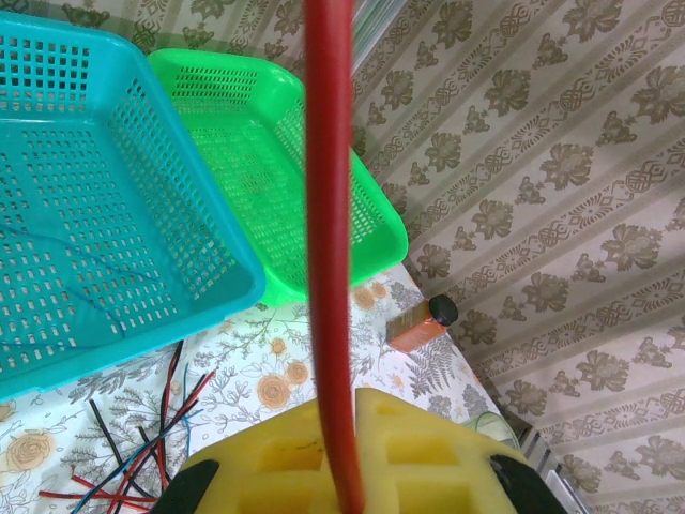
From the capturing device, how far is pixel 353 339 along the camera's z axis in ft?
1.90

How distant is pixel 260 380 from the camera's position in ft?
1.53

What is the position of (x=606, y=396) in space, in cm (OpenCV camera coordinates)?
(39.5, 21.1, 62.6)

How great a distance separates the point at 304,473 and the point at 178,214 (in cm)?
43.9

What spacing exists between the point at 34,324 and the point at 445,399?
0.52m

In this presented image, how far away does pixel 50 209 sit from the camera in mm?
424

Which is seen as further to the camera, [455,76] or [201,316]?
[455,76]

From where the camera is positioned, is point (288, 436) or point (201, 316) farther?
point (201, 316)

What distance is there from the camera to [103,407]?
14.40 inches

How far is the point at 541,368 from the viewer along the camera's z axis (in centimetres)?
68.1

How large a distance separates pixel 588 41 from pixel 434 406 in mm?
538

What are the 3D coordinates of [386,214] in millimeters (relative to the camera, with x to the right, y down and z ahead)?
(60, -64, 619)

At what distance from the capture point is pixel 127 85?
0.47 meters

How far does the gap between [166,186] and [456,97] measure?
468 mm

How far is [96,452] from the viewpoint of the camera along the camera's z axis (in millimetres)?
347

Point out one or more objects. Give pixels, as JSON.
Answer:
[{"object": "red cable", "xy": [328, 269]}]

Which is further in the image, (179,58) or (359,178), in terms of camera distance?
(359,178)

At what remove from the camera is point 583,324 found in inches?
24.58
